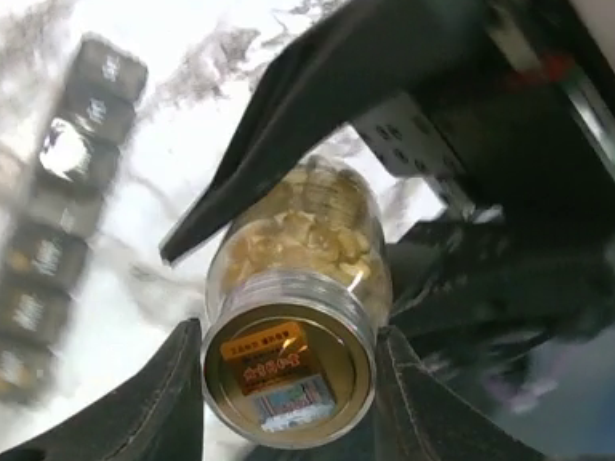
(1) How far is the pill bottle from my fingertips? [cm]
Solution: 1.9
